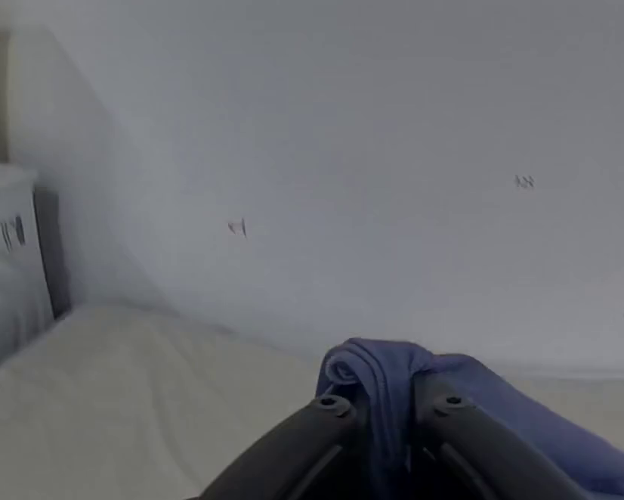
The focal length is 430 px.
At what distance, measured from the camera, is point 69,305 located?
1337 millimetres

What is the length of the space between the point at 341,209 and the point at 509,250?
39.1 cm

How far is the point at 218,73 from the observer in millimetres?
928

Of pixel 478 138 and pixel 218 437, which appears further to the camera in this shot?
pixel 478 138

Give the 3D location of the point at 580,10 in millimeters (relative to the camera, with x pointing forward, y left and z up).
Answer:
(667, -543, 485)

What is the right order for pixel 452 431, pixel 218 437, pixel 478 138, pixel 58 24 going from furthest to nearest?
pixel 58 24 > pixel 478 138 > pixel 218 437 > pixel 452 431

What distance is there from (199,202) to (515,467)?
41.35 inches

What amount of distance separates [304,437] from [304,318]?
101.0 cm

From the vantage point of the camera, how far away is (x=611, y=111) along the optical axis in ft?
2.369

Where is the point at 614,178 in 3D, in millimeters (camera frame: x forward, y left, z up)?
(769, -655, 140)

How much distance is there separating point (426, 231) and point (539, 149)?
30.5 centimetres

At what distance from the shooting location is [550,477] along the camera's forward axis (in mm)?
61

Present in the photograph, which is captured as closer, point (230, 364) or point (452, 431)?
point (452, 431)

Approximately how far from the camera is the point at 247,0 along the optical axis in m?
0.849

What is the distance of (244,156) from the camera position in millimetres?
980

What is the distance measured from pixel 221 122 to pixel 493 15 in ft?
2.136

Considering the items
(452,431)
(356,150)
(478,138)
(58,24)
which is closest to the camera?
(452,431)

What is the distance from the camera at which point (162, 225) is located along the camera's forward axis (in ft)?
3.646

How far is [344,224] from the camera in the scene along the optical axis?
3.183 feet

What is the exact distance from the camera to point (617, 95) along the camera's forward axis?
706 millimetres

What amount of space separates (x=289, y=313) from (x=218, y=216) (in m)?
0.298

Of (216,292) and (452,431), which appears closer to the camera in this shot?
(452,431)

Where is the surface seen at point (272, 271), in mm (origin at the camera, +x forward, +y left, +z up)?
(1064, 98, -55)
